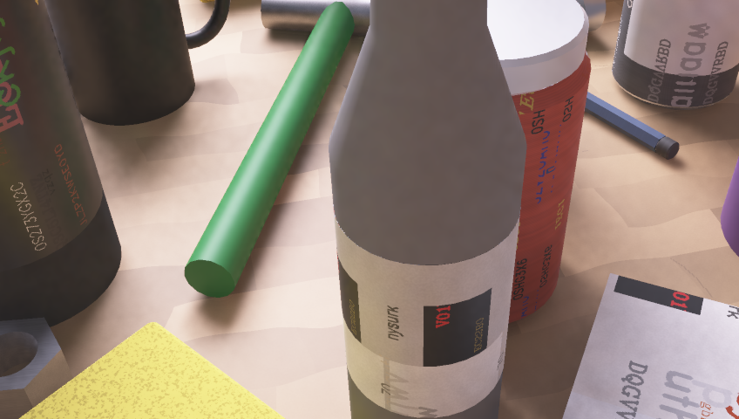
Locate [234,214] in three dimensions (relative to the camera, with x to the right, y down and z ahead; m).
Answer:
(-0.065, 0.002, 0.404)

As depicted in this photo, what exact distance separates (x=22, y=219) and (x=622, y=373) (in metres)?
0.251

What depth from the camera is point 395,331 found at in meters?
0.267

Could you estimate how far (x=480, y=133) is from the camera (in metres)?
0.226

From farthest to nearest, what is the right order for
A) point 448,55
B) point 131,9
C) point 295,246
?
point 131,9 → point 295,246 → point 448,55

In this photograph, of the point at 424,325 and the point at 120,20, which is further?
the point at 120,20

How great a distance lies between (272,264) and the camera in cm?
41.3

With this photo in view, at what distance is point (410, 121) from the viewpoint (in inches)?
8.74

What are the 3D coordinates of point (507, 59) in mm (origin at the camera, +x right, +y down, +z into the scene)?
(48, -52, 287)

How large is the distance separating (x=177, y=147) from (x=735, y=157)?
319mm

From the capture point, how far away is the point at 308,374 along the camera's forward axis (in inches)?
14.16

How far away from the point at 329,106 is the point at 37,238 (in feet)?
0.703

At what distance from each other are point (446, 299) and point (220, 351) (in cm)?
15.2

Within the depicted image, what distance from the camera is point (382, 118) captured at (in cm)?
22.5

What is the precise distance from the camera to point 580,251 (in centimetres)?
41.2

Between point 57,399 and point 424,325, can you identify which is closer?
point 424,325

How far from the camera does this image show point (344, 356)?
367 mm

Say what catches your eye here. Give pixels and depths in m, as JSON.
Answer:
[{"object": "pencil", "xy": [632, 127], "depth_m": 0.475}]
